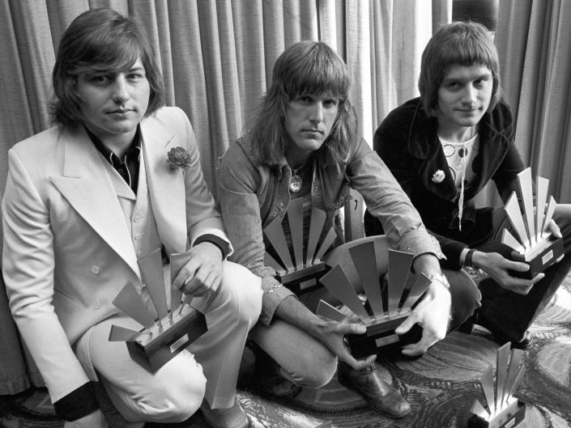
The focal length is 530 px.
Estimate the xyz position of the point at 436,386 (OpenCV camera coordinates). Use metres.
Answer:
(0.42, 0.48, 1.47)

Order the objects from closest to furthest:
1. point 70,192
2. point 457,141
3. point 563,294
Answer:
point 70,192, point 457,141, point 563,294

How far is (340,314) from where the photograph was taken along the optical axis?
120cm

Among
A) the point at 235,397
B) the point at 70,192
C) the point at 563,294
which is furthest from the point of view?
the point at 563,294

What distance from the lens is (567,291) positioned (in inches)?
78.0

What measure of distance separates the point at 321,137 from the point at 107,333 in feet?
2.23

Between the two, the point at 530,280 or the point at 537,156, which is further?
the point at 537,156

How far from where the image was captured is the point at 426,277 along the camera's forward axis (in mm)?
1175

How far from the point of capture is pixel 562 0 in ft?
6.56

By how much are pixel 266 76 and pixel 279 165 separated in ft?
1.61

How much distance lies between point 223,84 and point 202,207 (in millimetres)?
466

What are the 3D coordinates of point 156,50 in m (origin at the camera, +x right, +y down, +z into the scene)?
(-0.36, -0.46, 1.49)

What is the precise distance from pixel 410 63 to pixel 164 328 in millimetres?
1427

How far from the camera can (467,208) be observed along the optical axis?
1.70 meters

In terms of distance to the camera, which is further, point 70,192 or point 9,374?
point 9,374

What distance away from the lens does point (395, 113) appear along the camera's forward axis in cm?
165

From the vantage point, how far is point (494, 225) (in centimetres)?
169

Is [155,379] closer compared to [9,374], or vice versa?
[155,379]

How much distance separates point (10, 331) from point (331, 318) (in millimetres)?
915

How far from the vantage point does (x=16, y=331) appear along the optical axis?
1.49 m

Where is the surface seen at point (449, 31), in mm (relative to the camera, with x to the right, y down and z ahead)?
(464, -515, 1498)

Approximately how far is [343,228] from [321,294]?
0.51 m

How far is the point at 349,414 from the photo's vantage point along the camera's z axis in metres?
1.38
